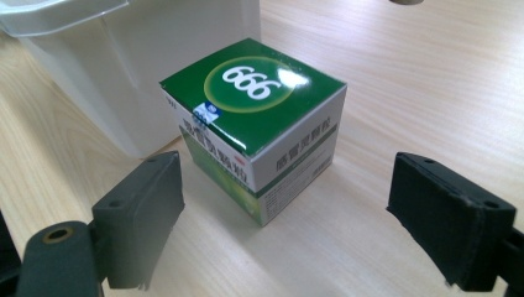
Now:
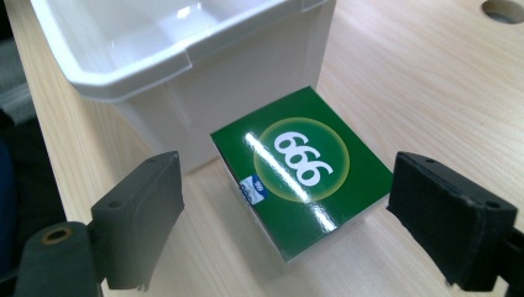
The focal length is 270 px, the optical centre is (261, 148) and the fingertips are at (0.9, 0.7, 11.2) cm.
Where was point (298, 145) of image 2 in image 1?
[245, 74]
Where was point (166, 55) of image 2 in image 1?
out of view
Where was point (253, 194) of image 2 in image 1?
[208, 116]
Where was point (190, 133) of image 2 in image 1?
[141, 97]
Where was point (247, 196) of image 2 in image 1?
[202, 118]
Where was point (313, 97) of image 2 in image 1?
[253, 44]
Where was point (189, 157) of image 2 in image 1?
[146, 136]
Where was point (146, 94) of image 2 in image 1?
[84, 33]
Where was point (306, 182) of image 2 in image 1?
[257, 96]
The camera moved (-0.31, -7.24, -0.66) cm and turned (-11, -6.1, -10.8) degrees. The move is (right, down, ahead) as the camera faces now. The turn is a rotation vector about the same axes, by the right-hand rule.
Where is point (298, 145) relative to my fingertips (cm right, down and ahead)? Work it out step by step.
Same point in image 1: (245, 74)
Lens distortion: small
Corrected for the turn = (245, 74) rotated by (11, 6.1, 10.8) degrees = (294, 15)
Disparity in y = 15 − 145 = -130 px
Pixels from centre = 15 − 148 = -133 px
Depth = (focal length × move down − pixels from centre × move ahead) ÷ disparity = (270 × (-7.24) − (-133) × (-0.66)) ÷ (-130) = (-1954.8 − 87.78) ÷ (-130) = -2042.58 ÷ (-130) = 15.7 cm
Right of the camera = (x − centre x) × depth ÷ focal length = (298 − 261) × 15.7 ÷ 270 = 2.2 cm
Down from the camera = (y − centre y) × depth ÷ focal length = (145 − 148) × 15.7 ÷ 270 = -0.2 cm
From the fingertips = (right, down, depth) − fingertips = (2.2, -0.2, 15.7) − (0.9, 0.7, 11.2) = (1.3, -0.9, 4.5) cm
Between the fingers? no
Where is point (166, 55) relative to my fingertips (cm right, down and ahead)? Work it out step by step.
Same point in image 1: out of view, so can't triangulate
Depth by eye ≈ 12.8 cm
Right of the camera = (x − centre x) × depth ÷ focal length = (166 − 261) × 12.8 ÷ 270 = -4.5 cm
Down from the camera = (y − centre y) × depth ÷ focal length = (55 − 148) × 12.8 ÷ 270 = -4.4 cm
From the fingertips = (right, down, depth) − fingertips = (-4.5, -4.4, 12.8) − (0.9, 0.7, 11.2) = (-5.4, -5.1, 1.6) cm
Between the fingers? no
